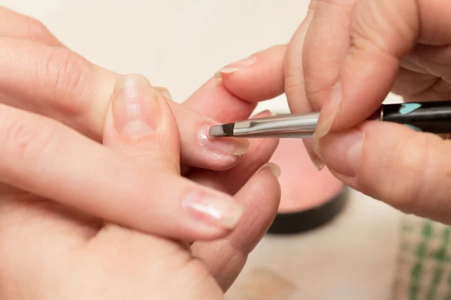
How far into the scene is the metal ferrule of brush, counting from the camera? 20.0 centimeters.
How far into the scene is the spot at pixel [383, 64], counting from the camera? 18.9 centimeters.
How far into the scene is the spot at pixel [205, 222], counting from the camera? 17.8 centimeters.
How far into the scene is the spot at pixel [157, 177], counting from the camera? 18.6 centimeters.
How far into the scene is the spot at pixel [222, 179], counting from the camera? 24.1 centimeters.
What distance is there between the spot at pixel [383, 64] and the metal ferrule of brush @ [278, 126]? 3.3 centimeters.
